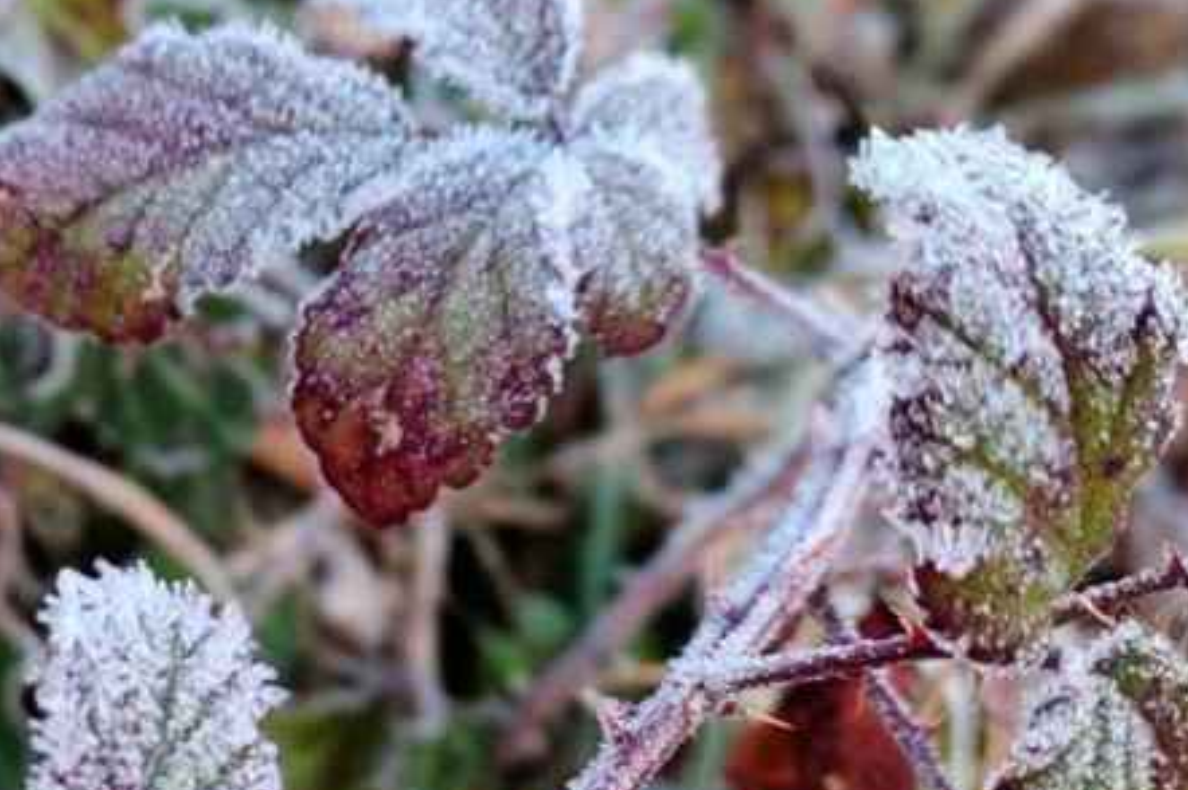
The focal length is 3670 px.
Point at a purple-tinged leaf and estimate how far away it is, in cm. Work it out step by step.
Pixel: (1017, 374)
Endpoints: (1006, 138), (1028, 638)
Apparent size = √((1028 - 1006)² + (638 - 138)²) = 500 px
True size ≈ 4.7 cm
Distance from the camera = focal length · true size / apparent size = 3670 · 4.7 / 500 = 34.5 cm
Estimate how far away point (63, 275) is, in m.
0.385
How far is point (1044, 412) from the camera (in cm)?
34.3
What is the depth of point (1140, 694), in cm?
35.1
